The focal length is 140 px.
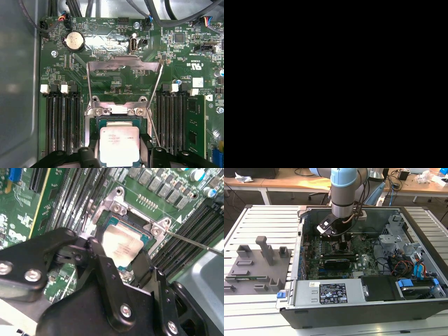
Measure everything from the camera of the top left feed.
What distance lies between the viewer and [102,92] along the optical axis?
0.160 m

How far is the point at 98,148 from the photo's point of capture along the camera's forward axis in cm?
13.3

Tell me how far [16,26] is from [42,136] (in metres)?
0.114

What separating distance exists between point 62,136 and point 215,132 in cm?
17.9

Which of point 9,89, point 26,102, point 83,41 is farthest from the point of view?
point 83,41

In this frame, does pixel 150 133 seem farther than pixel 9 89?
Yes

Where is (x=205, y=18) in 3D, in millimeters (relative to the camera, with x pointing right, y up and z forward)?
(102, 73, 149)

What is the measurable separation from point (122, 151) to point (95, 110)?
52 mm

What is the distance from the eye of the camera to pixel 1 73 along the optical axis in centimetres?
10.4

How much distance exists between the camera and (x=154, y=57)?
164mm

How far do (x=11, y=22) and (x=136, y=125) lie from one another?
0.499 feet

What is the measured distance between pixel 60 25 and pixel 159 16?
0.126 metres

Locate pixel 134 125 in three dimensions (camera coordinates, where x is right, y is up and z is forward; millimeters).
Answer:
(25, -44, 153)

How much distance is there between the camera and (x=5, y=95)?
0.356ft

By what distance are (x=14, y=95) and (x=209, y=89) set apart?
207mm

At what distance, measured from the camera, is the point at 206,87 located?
16.5cm

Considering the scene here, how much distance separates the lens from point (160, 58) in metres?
0.164

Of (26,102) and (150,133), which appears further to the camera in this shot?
(150,133)

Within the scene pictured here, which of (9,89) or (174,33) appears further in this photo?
(174,33)

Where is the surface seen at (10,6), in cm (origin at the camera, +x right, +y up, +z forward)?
(-8.3, 6.5, 11.2)

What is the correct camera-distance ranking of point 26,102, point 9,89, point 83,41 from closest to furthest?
point 9,89 → point 26,102 → point 83,41

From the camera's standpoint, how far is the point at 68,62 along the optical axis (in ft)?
0.523

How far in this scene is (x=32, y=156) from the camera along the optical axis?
0.483ft
